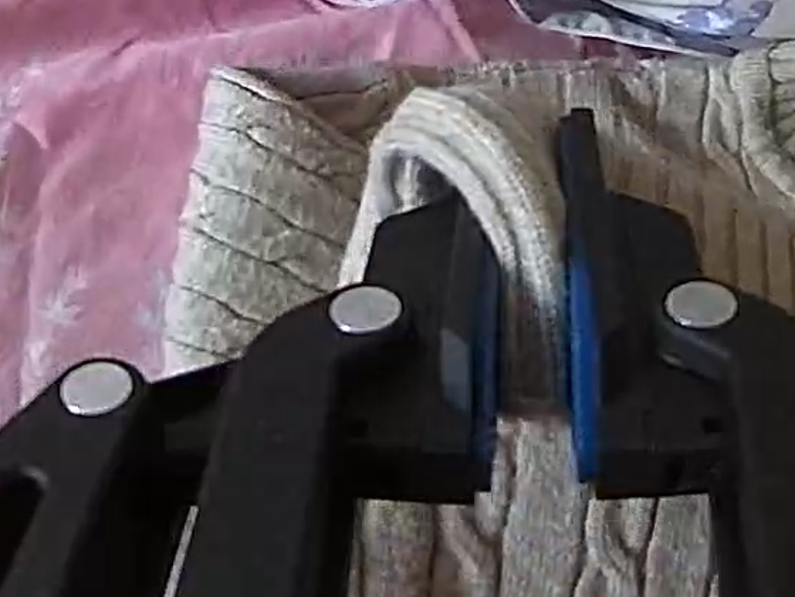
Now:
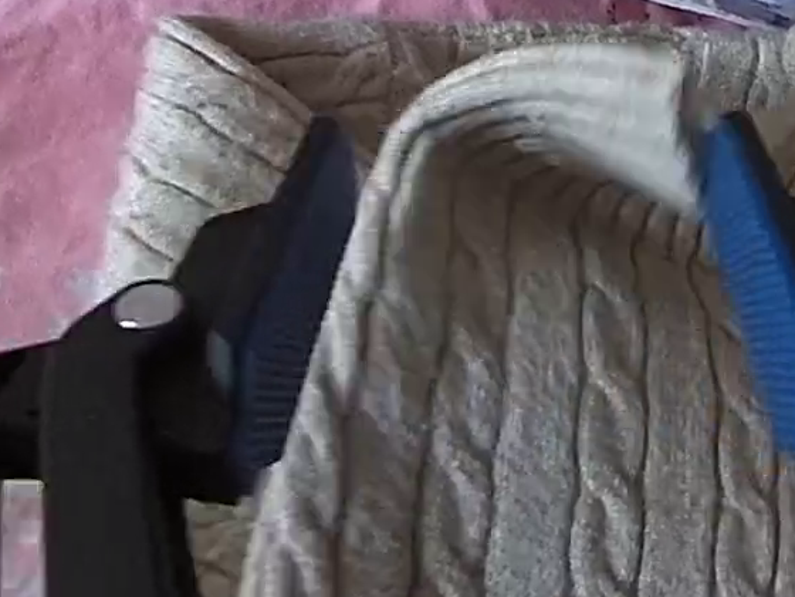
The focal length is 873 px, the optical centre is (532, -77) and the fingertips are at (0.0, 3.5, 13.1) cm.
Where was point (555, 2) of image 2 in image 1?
[534, 45]
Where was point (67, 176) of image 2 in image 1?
[145, 196]
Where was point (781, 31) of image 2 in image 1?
[729, 58]
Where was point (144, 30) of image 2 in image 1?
[200, 80]
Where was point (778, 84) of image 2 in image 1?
[729, 103]
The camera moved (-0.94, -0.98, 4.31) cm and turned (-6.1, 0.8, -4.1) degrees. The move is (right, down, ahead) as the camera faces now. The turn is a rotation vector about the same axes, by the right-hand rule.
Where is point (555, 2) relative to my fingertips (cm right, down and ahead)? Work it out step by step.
In image 1: (534, 45)
Lens distortion: small
Without the rotation = (534, 45) rotated by (6.1, -0.8, 4.1) degrees = (517, -49)
Parallax in y = -49 − 2 = -51 px
Pixels from centre = -49 − (-77) = 28 px
Depth = (focal length × move down − pixels from centre × move ahead) / parallax = (873 × (-0.98) − 28 × 4.31) / (-51) = (-855.54 − 120.68) / (-51) = -976.22 / (-51) = 19.1 cm
Right of the camera = (x − centre x) × depth / focal length = (555 − 532) × 19.1 / 873 = 0.5 cm
Down from the camera = (y − centre y) × depth / focal length = (2 − (-77)) × 19.1 / 873 = 1.7 cm
From the fingertips = (right, down, depth) − fingertips = (0.5, 1.7, 19.1) − (0.0, 3.5, 13.1) = (0.5, -1.8, 6.0) cm
Would the fingertips close on that exact spot? no
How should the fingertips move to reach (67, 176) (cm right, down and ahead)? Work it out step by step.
In image 1: (145, 196)
Lens distortion: large, but it mostly cancels out here
Without the rotation = (145, 196) rotated by (6.1, -0.8, 4.1) degrees = (125, 70)
Parallax in y = 70 − 176 = -106 px
Pixels from centre = 70 − (-77) = 147 px
Depth = (focal length × move down − pixels from centre × move ahead) / parallax = (873 × (-0.98) − 147 × 4.31) / (-106) = (-855.54 − 633.57) / (-106) = -1489.11 / (-106) = 14.0 cm
Right of the camera ≈ -8.6 cm
Down from the camera ≈ 4.7 cm
From the fingertips = (right, down, depth) − fingertips = (-8.6, 4.7, 14.0) − (0.0, 3.5, 13.1) = (-8.6, 1.2, 0.9) cm
Would the fingertips close on that exact spot? no
